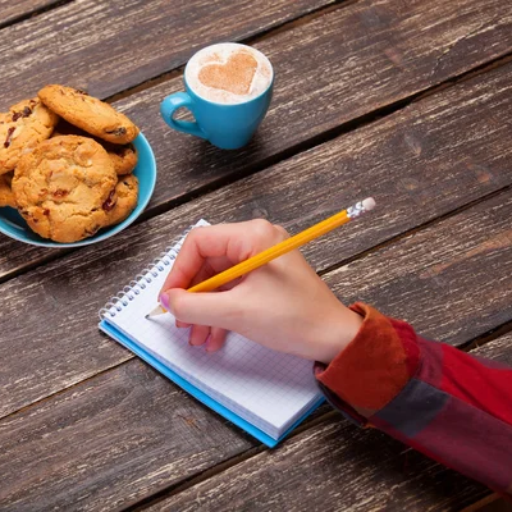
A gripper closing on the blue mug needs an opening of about 3.0 in.
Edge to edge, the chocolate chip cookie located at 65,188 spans 2.8 in.
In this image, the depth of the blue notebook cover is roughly 34.3 in.
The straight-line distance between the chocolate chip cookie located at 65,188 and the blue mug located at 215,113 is 4.7 in.
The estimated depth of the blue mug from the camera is 36.8 in.
